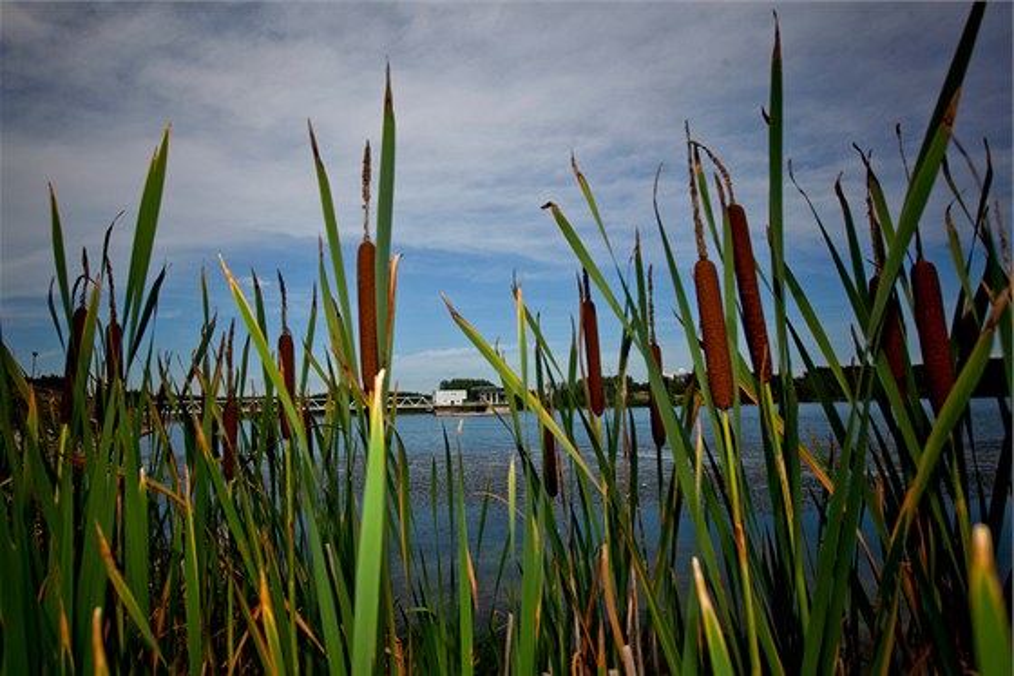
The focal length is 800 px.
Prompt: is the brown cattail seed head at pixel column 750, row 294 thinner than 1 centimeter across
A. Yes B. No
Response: B.

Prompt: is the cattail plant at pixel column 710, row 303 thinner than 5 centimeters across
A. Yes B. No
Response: A.

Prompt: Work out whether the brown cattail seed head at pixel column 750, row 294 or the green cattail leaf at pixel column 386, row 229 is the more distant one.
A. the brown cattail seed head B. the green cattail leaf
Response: A.

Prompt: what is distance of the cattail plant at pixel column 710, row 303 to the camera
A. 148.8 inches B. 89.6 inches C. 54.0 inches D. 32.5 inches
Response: D.

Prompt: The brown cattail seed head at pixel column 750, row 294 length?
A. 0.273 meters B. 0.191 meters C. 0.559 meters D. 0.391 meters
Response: B.

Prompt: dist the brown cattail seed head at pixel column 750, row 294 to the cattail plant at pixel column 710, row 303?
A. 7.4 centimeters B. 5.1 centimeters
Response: B.

